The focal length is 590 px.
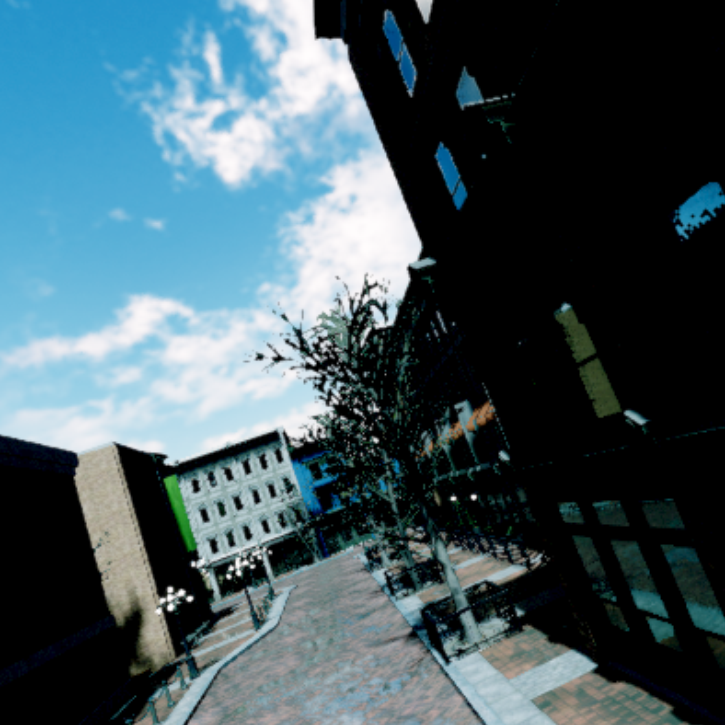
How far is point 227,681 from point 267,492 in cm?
3715

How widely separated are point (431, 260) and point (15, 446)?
17020 millimetres

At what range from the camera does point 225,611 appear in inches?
1751

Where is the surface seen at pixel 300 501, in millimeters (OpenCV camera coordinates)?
(-5870, 13748, 58904)

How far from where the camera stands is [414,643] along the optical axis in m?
17.2

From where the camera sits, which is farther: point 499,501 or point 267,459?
point 267,459

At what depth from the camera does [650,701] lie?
28.2ft

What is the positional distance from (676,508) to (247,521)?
54.9 meters

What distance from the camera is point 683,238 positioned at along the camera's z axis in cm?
574

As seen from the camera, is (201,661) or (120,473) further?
(120,473)

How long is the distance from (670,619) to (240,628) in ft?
97.9

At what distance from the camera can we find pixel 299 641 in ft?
79.1

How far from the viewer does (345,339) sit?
16.8 m

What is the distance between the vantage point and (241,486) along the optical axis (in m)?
58.7

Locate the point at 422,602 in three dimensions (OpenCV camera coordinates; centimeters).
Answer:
(226, 885, 2148)

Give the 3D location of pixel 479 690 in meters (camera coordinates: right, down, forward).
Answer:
(2.37, 6.59, 11.56)

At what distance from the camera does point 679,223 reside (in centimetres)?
573

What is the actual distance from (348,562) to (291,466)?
15.1 meters

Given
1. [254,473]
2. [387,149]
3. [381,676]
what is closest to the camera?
[387,149]

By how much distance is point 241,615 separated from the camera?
38541 mm

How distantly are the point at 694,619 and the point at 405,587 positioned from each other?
19068 mm

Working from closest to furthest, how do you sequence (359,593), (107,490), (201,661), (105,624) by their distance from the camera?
(105,624)
(201,661)
(359,593)
(107,490)

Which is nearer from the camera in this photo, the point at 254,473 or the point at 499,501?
the point at 499,501
